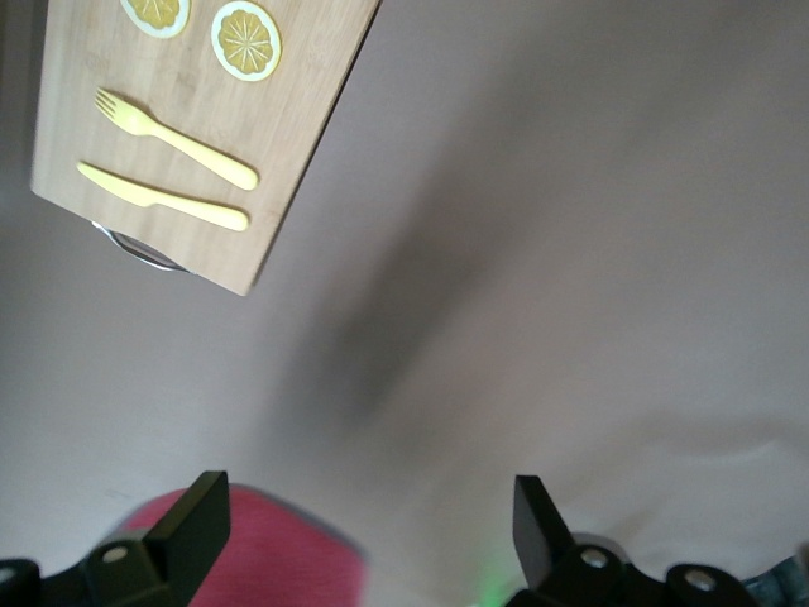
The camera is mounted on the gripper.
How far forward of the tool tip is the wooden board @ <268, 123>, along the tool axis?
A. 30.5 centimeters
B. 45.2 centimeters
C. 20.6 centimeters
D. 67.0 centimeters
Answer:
A
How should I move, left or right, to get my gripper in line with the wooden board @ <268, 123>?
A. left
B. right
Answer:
A
